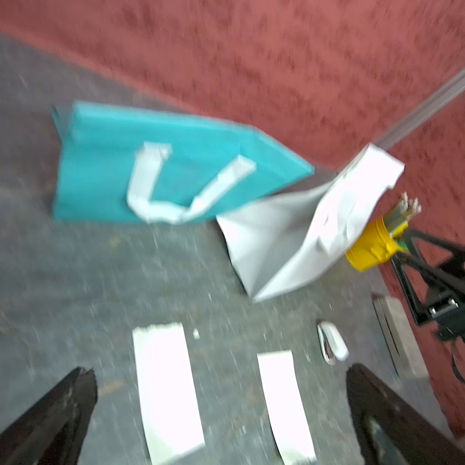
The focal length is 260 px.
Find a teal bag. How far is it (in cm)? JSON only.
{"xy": [149, 167], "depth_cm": 25.3}
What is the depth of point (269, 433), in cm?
35.4
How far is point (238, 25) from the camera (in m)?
0.508
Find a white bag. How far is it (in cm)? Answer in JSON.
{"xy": [289, 233], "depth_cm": 40.2}
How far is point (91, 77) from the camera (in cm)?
49.1
